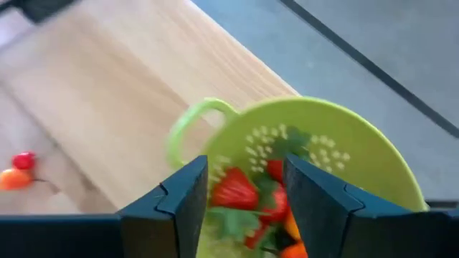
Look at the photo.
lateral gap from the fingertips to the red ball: left 290mm
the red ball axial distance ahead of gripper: 183mm
